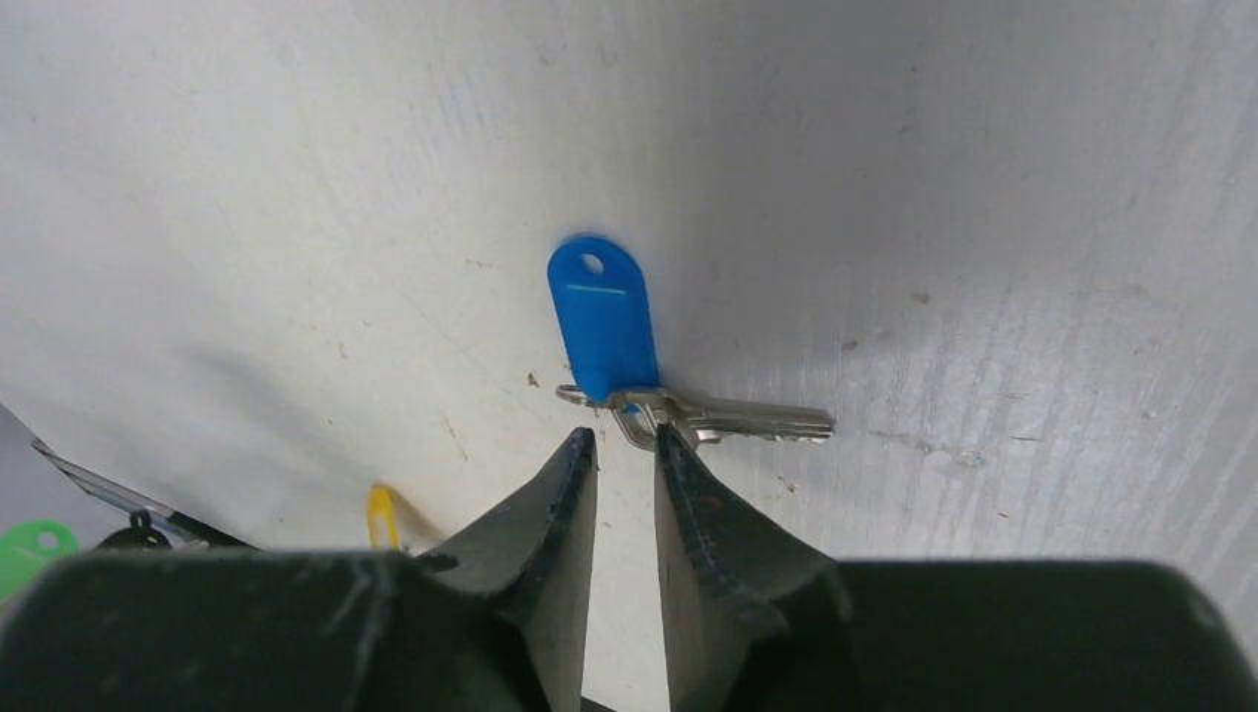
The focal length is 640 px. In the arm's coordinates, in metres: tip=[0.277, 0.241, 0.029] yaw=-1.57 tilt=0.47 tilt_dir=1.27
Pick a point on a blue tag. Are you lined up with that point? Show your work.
Blue tag: pixel (591, 270)
Where the gripper would land: (641, 411)
Gap right in the image ≈ -0.012 m
Gap up in the image ≈ 0.036 m
Image right, in the arm's axes = (cos(yaw), sin(yaw)) = (cos(-1.57), sin(-1.57)) = (0.001, -1.000)
Image up, in the arm's axes = (-sin(yaw), cos(yaw)) = (1.000, 0.001)
Move = gap right × image right + gap up × image up = -0.012 × (0.001, -1.000) + 0.036 × (1.000, 0.001) = (0.036, 0.012) m
Goal = tip + move = (0.277, 0.241) + (0.036, 0.012) = (0.313, 0.253) m
Distance to move = √(0.036² + 0.012²) = 0.038 m
Lined up (within 0.02 m)? 0.038 ≥ 0.02, so no
